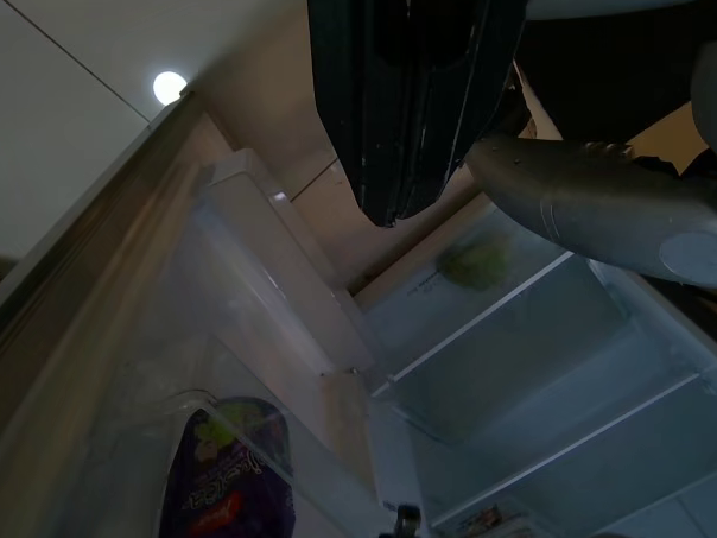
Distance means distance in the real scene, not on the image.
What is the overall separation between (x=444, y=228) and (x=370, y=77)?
72.5 centimetres

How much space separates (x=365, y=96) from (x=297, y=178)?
29.73 inches

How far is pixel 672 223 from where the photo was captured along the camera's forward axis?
0.345 metres

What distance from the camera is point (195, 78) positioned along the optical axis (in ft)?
2.425

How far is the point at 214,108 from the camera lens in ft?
2.510

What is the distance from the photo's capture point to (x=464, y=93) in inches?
2.90

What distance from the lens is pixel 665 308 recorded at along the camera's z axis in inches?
20.56

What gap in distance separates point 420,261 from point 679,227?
1.520 feet

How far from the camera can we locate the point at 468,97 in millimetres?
74

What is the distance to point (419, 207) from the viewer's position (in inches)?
3.82

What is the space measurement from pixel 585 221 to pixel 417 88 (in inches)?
15.10

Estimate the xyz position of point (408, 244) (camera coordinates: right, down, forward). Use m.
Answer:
(0.091, -0.045, 0.858)

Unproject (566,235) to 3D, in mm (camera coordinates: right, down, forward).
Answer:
(192, -31, 433)

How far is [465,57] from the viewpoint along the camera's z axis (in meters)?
0.069

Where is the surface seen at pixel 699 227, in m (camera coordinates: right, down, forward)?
(0.241, -0.029, 0.331)

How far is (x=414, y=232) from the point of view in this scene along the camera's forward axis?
33.35 inches
